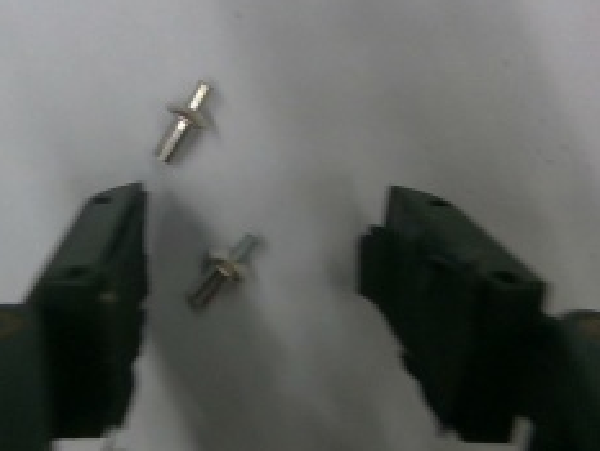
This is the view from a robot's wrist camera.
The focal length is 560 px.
Input: I'd like the distance from the camera to the spot at (202, 447).
Output: 11.6 centimetres.
Input: Ranking the spot at (382, 444) and the spot at (444, 307) by distance from the camera, which comes out farther?
Output: The spot at (382, 444).
Input: Let me check the distance from the spot at (266, 212) to the spot at (153, 135).
Output: 2.8 centimetres.
Input: How far do you reckon the spot at (202, 447) is from the spot at (444, 307)?
Output: 6.6 centimetres.
Input: What's the camera depth reading for the spot at (593, 122)?
Output: 12.3 centimetres.
